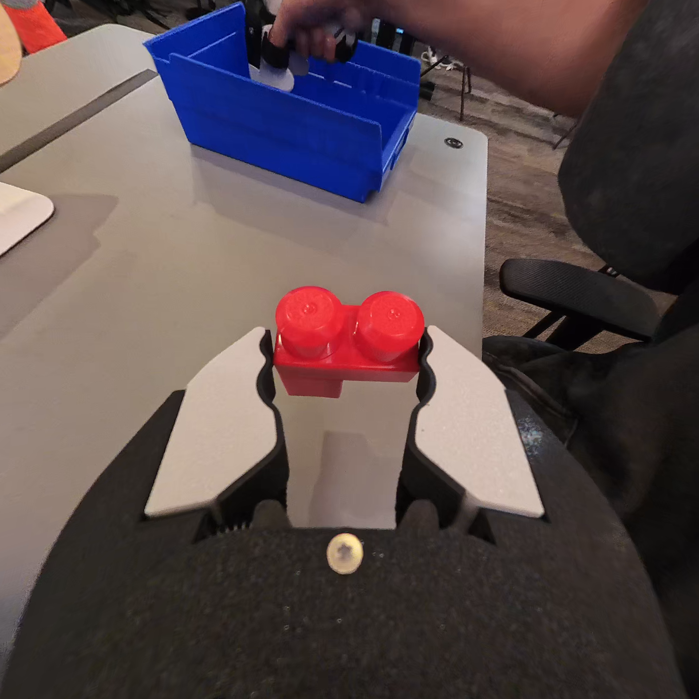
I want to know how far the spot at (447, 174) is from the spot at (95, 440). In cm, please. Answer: 55.3 cm.
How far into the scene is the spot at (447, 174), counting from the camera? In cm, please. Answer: 47.1 cm.
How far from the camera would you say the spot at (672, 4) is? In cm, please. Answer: 18.8 cm.
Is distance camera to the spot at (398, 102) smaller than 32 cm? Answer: Nope.
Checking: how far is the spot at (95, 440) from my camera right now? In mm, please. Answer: 221 mm.
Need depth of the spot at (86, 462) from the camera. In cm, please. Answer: 21.3 cm.
